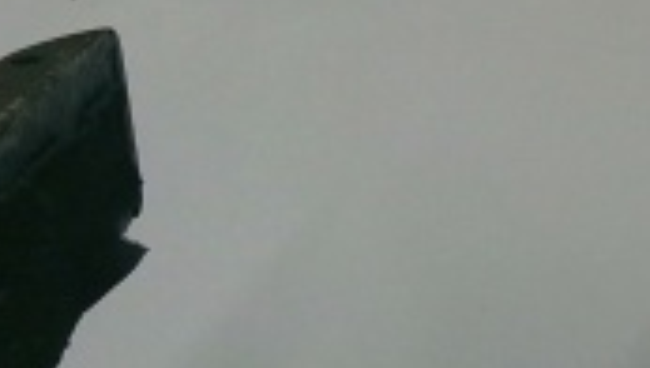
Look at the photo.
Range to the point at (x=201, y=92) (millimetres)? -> 243
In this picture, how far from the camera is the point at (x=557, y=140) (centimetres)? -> 19.6
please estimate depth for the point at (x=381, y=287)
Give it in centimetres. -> 17.8
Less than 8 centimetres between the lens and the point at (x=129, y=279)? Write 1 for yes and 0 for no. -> 0
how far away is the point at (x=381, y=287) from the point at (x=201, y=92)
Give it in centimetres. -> 9.4
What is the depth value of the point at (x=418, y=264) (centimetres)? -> 18.0
